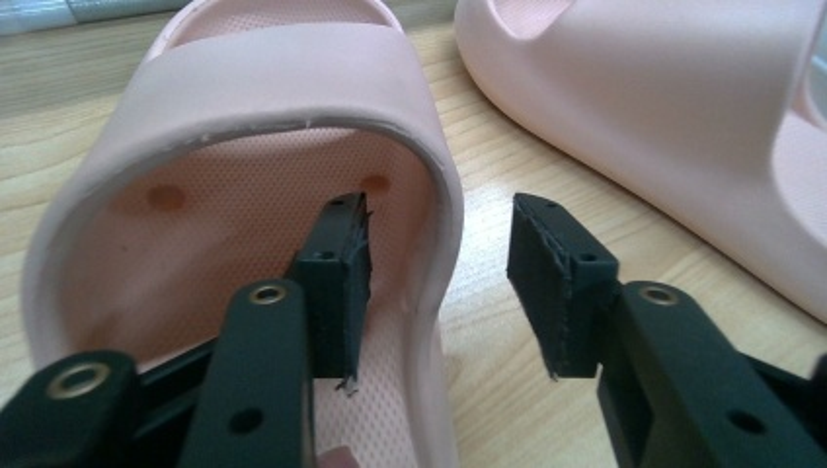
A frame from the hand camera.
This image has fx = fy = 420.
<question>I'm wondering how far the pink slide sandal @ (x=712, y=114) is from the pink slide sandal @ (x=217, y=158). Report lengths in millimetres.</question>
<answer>174</answer>
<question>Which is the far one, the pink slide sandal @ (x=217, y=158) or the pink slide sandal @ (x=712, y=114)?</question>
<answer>pink slide sandal @ (x=712, y=114)</answer>
